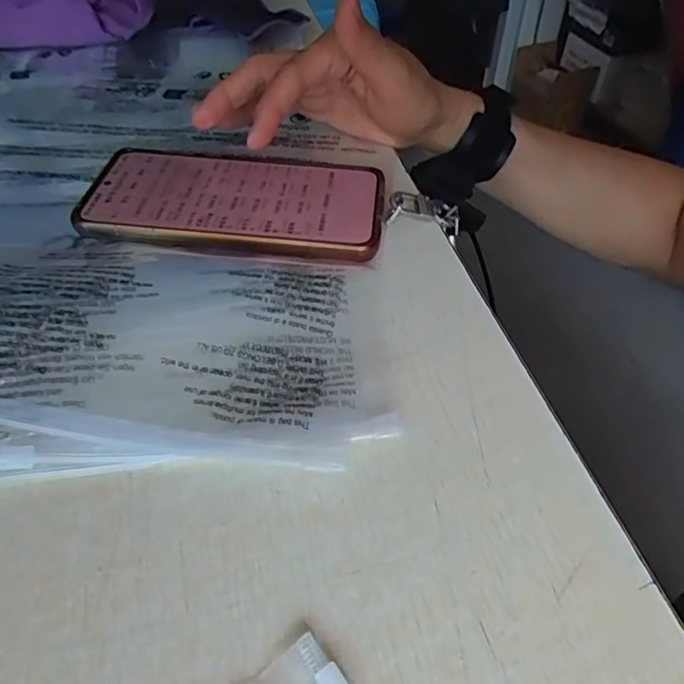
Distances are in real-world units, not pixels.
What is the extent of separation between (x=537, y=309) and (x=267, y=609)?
3.056 feet

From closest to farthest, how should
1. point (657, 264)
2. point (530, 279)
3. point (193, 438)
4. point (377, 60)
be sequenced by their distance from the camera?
1. point (193, 438)
2. point (377, 60)
3. point (657, 264)
4. point (530, 279)

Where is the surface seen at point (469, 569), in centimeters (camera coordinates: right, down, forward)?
(4.3, 7.6, 18.5)

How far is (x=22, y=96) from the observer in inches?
16.18

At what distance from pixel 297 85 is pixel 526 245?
70.2cm

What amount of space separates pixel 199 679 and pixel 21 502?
94 mm

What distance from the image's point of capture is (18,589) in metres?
0.182

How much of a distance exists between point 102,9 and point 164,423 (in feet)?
1.353

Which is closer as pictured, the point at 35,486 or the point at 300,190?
the point at 35,486

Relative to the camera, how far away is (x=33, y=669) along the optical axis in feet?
0.547

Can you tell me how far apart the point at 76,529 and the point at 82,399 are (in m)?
0.049

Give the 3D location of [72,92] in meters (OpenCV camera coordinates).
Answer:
(-0.202, -0.187, 0.413)

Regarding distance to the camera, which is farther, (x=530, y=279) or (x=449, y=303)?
(x=530, y=279)

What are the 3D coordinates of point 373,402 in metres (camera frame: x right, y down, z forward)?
(0.013, 0.025, 0.224)

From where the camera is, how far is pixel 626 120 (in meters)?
1.654

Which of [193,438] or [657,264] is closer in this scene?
[193,438]

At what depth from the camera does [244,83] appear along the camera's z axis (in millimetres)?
315

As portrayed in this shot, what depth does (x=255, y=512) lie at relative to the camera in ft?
0.654

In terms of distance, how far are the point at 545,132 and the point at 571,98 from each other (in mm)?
1584

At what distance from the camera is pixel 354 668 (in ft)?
0.547

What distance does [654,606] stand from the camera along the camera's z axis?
176 mm

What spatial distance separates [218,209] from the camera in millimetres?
296

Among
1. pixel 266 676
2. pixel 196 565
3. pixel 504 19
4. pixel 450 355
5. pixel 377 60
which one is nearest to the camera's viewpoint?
pixel 266 676
